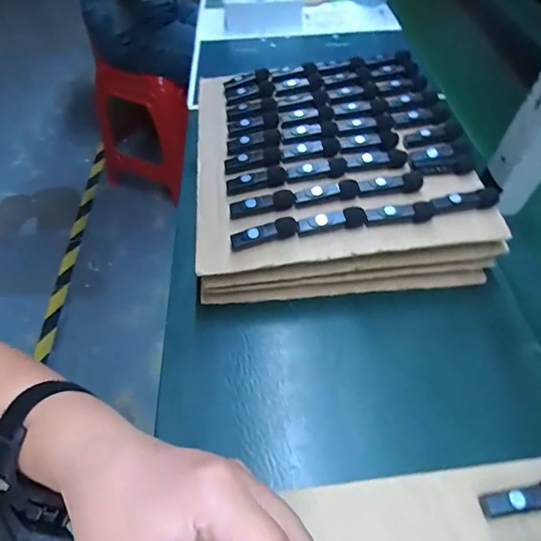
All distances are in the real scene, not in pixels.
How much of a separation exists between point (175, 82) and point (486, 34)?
1.251m

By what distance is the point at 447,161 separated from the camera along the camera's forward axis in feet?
1.358

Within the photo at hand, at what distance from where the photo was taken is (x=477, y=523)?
29.9cm

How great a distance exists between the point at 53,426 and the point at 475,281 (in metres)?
0.396

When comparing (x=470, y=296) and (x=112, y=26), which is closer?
(x=470, y=296)

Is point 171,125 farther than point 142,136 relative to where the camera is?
No

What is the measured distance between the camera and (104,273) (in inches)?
50.88

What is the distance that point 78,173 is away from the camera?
5.439ft

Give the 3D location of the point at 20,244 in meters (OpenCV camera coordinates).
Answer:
(-0.900, -0.092, 1.422)

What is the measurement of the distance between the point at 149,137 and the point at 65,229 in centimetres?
52.9

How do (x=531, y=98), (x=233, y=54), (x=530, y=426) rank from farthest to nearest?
(x=233, y=54) → (x=531, y=98) → (x=530, y=426)

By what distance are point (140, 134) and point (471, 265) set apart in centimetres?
155.6

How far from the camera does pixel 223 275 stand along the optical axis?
1.246 ft

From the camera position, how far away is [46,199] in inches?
55.63

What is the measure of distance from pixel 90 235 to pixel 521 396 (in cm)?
134.2

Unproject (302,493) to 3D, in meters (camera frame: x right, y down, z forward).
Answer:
(0.025, 0.172, 0.313)

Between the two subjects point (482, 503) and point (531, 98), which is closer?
point (482, 503)

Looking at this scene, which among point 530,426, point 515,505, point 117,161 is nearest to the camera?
point 515,505

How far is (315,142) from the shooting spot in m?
0.437

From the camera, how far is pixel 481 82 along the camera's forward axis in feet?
5.590

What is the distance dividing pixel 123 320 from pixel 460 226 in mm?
1107

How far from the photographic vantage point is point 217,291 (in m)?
0.398

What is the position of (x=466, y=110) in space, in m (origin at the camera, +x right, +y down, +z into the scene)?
(0.896, -0.730, 1.809)
